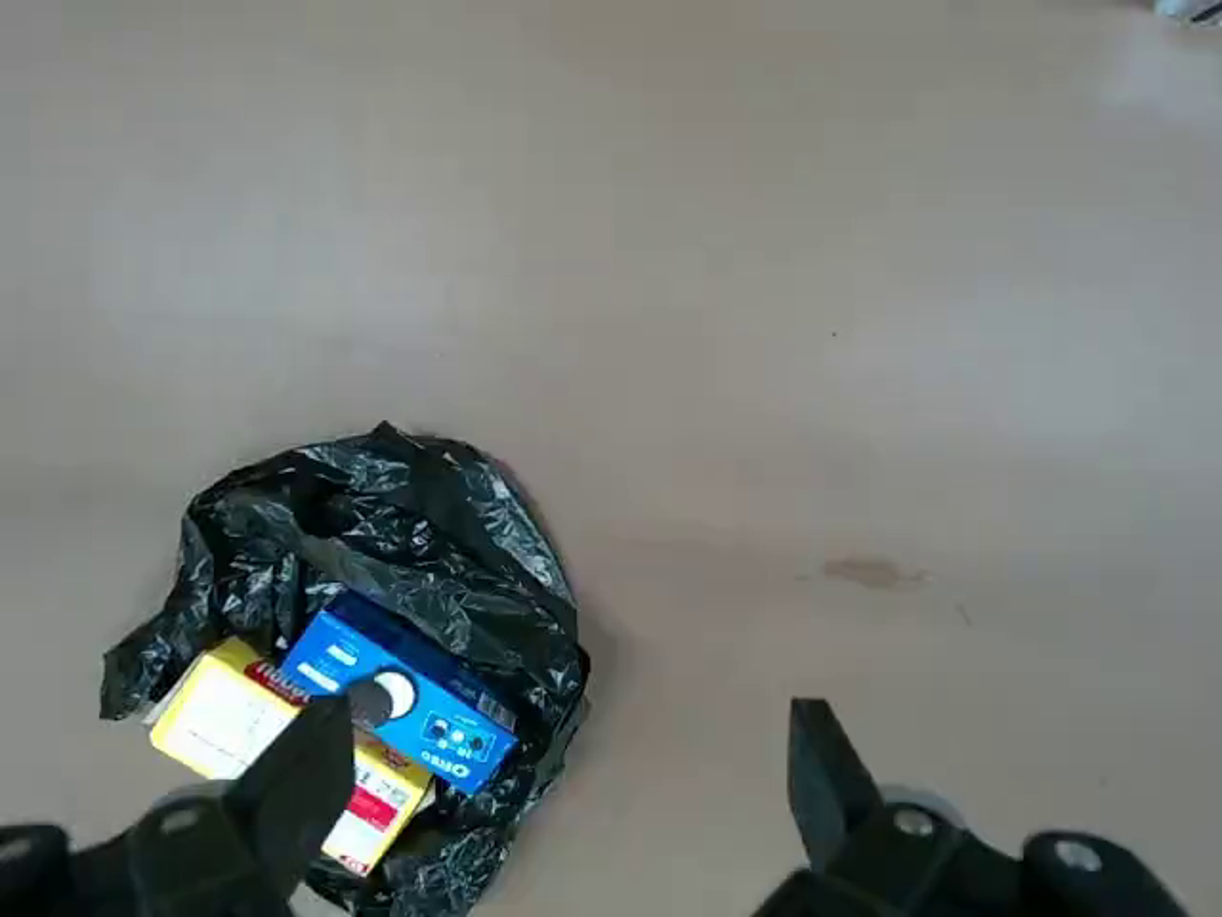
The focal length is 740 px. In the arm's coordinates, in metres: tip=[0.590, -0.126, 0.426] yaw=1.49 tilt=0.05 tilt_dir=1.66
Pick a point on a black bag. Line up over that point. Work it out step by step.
Black bag: at (396, 516)
Spot straight below the gripper: (586, 469)
Offset right in the picture ≈ -0.127 m
Offset up in the picture ≈ -0.021 m
Picture right, in the arm's axes = (cos(yaw), sin(yaw)) = (cos(1.49), sin(1.49)) = (0.081, 0.997)
Picture up, in the arm's axes = (-sin(yaw), cos(yaw)) = (-0.997, 0.081)
Move = offset right × picture right + offset up × picture up = -0.127 × (0.081, 0.997) + (-0.021) × (-0.997, 0.081) = (0.011, -0.128) m
Goal = tip + move = (0.590, -0.126) + (0.011, -0.128) = (0.601, -0.254) m
Distance to move = √(0.011² + (-0.128)²) = 0.128 m
Lined up to begin with (within 0.02 m)? 0.128 ≥ 0.02, so no
